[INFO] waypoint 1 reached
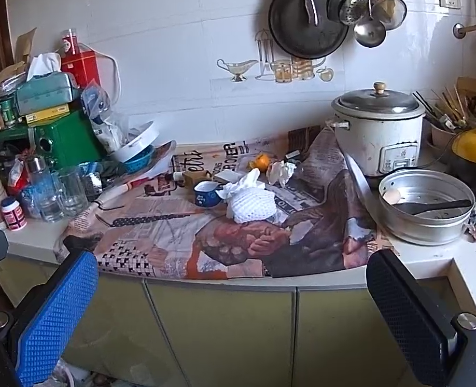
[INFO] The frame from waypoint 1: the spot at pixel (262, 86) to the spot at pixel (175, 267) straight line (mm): 632
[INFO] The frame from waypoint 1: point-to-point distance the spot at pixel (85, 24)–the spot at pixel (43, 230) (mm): 725
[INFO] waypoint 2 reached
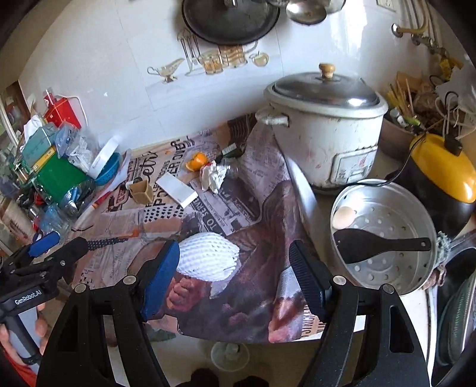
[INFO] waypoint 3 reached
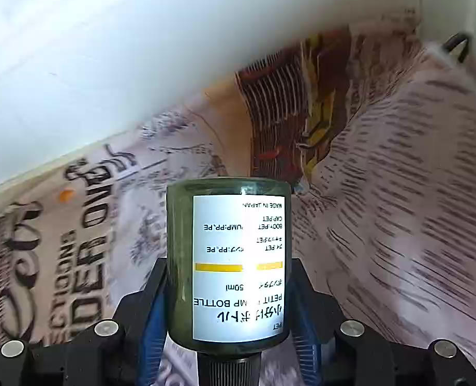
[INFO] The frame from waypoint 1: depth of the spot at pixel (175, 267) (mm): 608
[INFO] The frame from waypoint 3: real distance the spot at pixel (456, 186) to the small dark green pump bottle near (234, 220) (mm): 115
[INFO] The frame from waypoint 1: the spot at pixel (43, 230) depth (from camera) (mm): 747
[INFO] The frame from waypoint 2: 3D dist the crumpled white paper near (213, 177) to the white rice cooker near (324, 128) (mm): 242
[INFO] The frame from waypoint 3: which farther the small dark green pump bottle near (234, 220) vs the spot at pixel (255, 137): spot at pixel (255, 137)
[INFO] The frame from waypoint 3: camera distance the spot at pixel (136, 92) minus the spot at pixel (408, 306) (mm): 160
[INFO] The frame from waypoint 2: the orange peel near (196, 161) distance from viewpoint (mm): 483
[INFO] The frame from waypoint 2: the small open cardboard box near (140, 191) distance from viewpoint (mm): 486
